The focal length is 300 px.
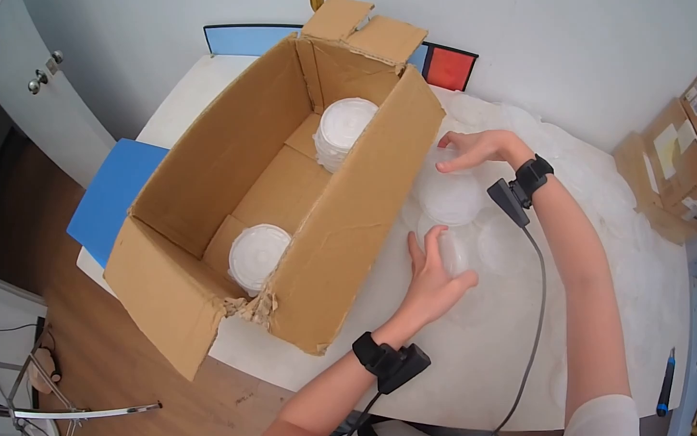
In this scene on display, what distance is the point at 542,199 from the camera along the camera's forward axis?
29.4 centimetres

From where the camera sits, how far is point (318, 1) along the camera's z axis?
1.290ft

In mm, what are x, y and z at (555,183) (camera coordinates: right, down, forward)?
(243, -42, 283)

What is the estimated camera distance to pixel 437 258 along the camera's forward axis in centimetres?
33.7

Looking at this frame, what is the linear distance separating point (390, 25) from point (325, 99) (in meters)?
0.17

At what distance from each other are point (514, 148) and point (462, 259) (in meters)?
0.15

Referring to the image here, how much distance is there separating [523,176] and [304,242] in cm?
27.1

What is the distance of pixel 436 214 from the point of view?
40.0 centimetres

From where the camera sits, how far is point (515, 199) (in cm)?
34.0

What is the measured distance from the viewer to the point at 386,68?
335 mm

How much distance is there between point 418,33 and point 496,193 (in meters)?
0.24

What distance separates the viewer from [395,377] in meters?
0.31

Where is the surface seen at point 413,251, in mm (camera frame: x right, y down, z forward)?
(84, 44, 376)

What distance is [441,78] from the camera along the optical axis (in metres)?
0.54

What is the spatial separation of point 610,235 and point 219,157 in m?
0.64

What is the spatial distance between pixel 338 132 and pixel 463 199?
0.20m

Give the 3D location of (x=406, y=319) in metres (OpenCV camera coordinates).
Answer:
(0.060, 0.107, 0.292)

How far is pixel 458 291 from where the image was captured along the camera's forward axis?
0.29 meters
